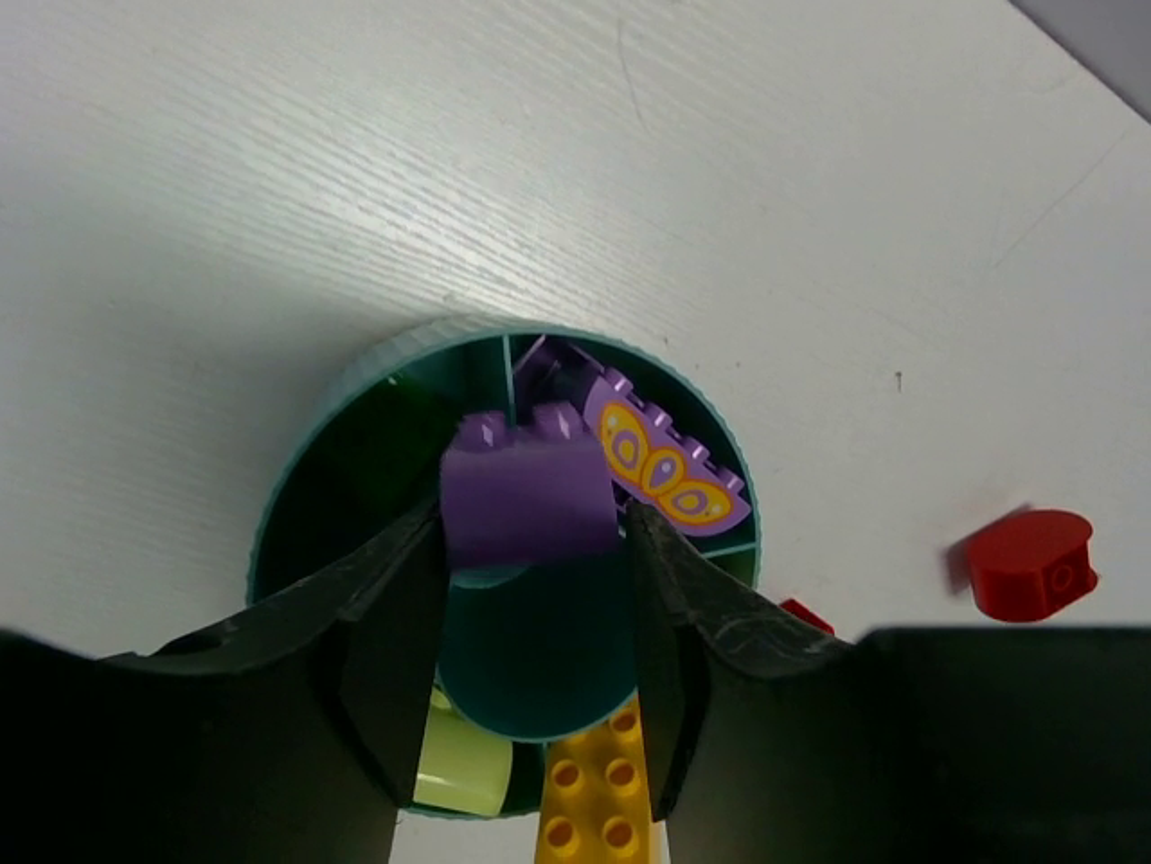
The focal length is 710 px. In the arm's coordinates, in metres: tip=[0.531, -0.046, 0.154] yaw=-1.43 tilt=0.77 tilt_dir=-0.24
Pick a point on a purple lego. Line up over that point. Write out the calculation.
Purple lego: at (527, 490)
Going straight down, the gripper lands at: (536, 518)
Gap right in the image ≈ -0.002 m
Gap up in the image ≈ 0.006 m
Image right, in the arm's axes = (cos(yaw), sin(yaw)) = (cos(-1.43), sin(-1.43)) = (0.140, -0.990)
Image up, in the arm's axes = (-sin(yaw), cos(yaw)) = (0.990, 0.140)
Move = gap right * image right + gap up * image up = -0.002 * (0.140, -0.990) + 0.006 * (0.990, 0.140) = (0.006, 0.003) m
New position = tip + move = (0.531, -0.046) + (0.006, 0.003) = (0.537, -0.043) m
Length of the move = sqrt(0.006^2 + 0.003^2) = 0.007 m
Already lined up (within 0.02 m)? 0.007 < 0.02, so yes
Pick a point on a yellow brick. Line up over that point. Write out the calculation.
Yellow brick: at (594, 792)
Going straight down, the gripper lands at: (536, 518)
Gap right in the image ≈ 0.024 m
Gap up in the image ≈ -0.089 m
Image right, in the arm's axes = (cos(yaw), sin(yaw)) = (cos(-1.43), sin(-1.43)) = (0.140, -0.990)
Image up, in the arm's axes = (-sin(yaw), cos(yaw)) = (0.990, 0.140)
Move = gap right * image right + gap up * image up = 0.024 * (0.140, -0.990) + (-0.089) * (0.990, 0.140) = (-0.085, -0.036) m
New position = tip + move = (0.531, -0.046) + (-0.085, -0.036) = (0.446, -0.082) m
Length of the move = sqrt((-0.085)^2 + (-0.036)^2) = 0.092 m
Already lined up (within 0.02 m)? 0.092 >= 0.02, so no
